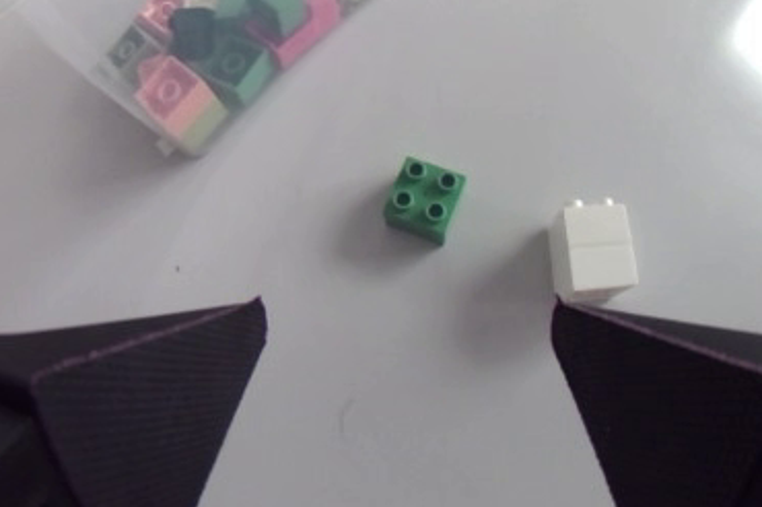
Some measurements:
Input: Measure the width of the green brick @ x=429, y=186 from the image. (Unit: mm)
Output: Around 31 mm.
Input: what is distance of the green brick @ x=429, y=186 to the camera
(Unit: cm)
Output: Around 22.1 cm.
